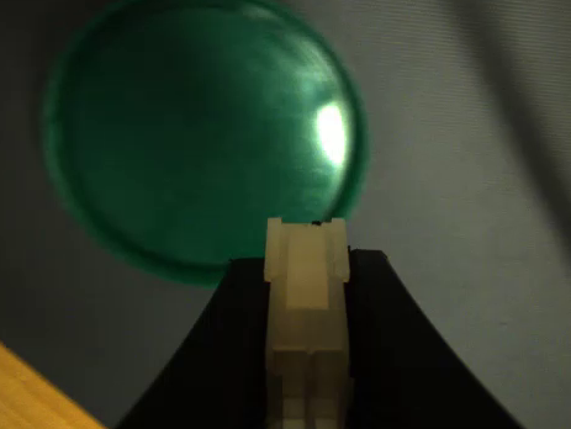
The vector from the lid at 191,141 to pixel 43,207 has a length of 5 cm.
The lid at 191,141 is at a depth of 20 cm.
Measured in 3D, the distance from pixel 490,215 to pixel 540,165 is 2 cm.
